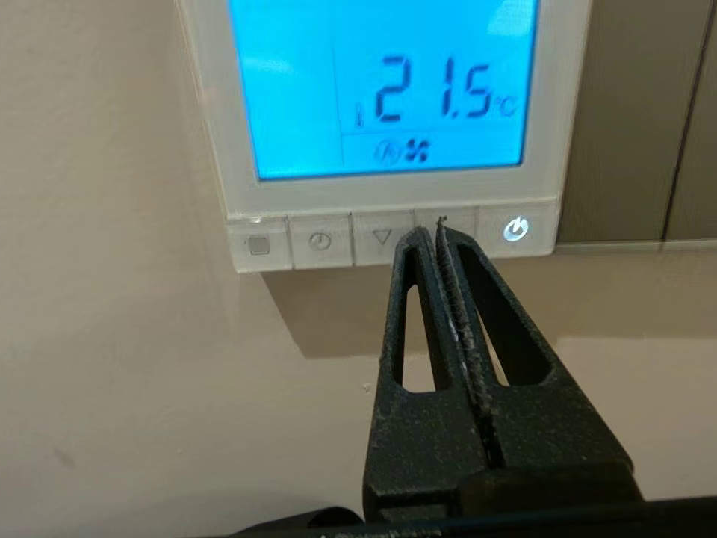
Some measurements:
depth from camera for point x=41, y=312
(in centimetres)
15.3 centimetres

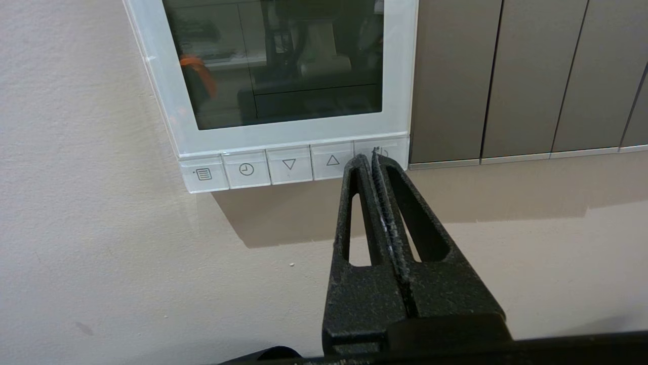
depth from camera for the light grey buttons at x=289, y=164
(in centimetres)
11.8 centimetres

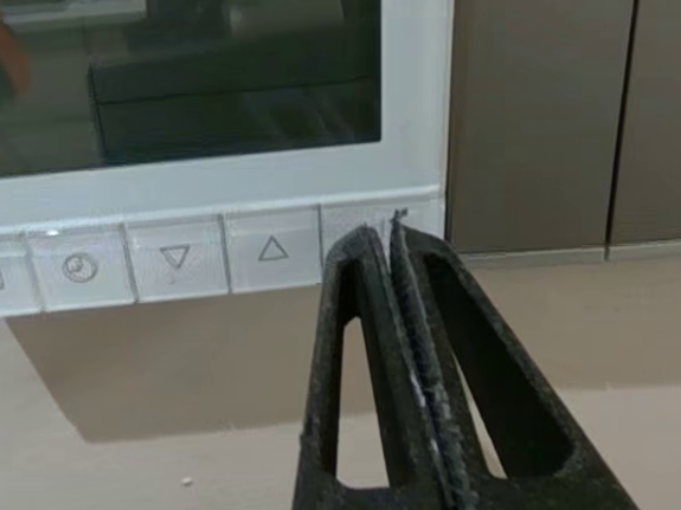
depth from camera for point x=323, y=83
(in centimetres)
11.3 centimetres

